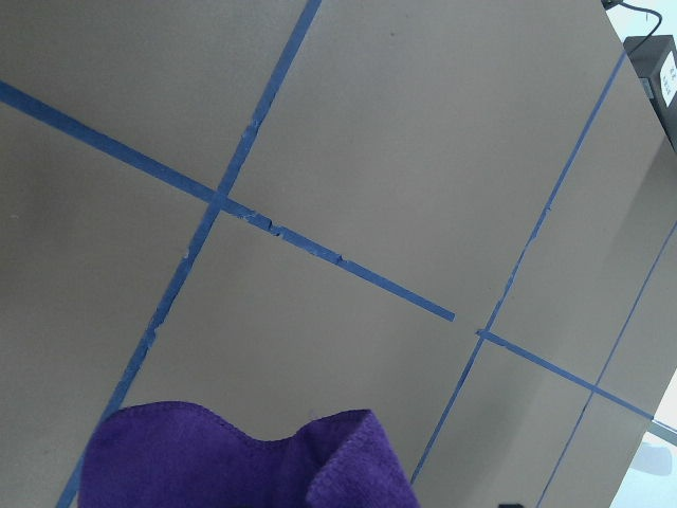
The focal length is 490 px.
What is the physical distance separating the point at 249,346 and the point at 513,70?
0.384m

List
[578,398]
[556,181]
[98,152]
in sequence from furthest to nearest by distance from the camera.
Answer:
[578,398] > [556,181] > [98,152]

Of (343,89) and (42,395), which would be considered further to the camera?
(343,89)

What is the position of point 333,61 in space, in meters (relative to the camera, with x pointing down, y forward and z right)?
(-0.151, 0.382, -0.004)

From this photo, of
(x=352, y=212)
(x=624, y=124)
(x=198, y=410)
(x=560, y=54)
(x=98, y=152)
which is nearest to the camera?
(x=198, y=410)

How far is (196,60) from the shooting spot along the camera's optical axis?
32.1cm

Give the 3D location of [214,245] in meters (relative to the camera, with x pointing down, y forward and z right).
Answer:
(-0.009, 0.366, -0.093)

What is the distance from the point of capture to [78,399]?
33.8cm

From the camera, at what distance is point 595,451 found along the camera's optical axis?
981 millimetres

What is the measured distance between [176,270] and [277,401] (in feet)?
0.539

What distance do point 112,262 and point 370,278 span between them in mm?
233

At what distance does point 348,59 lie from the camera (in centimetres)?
38.9

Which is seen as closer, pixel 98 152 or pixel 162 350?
pixel 98 152

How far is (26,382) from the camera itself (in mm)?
314

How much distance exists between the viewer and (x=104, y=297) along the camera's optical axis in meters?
0.329

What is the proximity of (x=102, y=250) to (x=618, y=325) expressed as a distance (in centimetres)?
85.9

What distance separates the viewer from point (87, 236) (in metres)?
0.312

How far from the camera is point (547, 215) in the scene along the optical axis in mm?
628

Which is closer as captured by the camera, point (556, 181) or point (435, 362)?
point (435, 362)

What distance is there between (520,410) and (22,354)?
0.658 m

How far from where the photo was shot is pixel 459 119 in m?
0.483

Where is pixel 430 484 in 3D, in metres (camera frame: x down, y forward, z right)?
(0.296, 0.641, 0.119)
